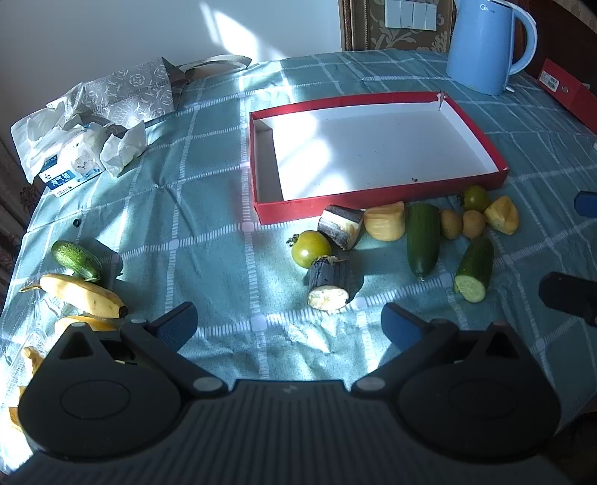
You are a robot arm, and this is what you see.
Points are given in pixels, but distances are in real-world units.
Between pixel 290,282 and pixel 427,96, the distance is 36.7 cm.
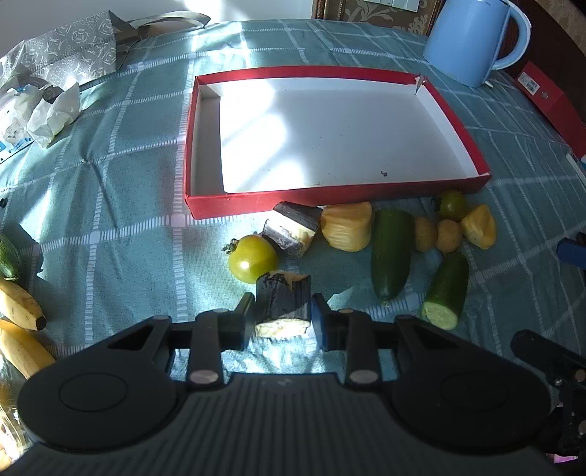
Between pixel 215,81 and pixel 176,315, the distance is 26.4 cm.
